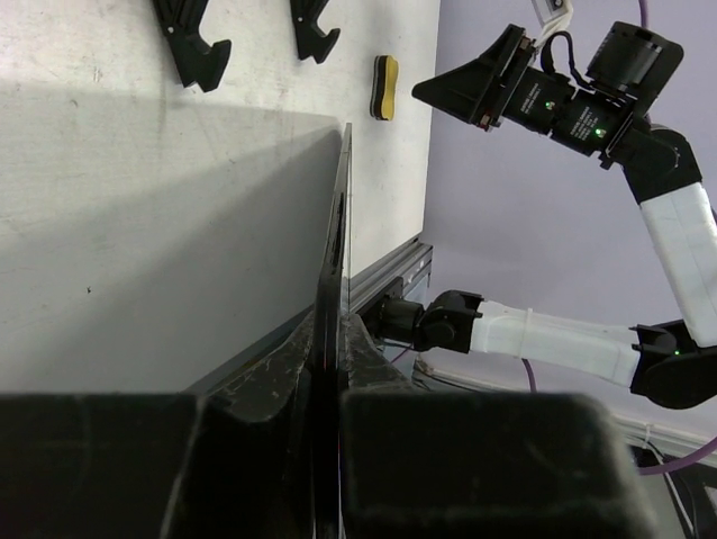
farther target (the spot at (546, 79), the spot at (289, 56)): The spot at (546, 79)
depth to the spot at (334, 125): 46cm
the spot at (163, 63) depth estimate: 25cm
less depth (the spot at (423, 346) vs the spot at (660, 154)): The spot at (660, 154)
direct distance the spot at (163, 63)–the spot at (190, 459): 27cm
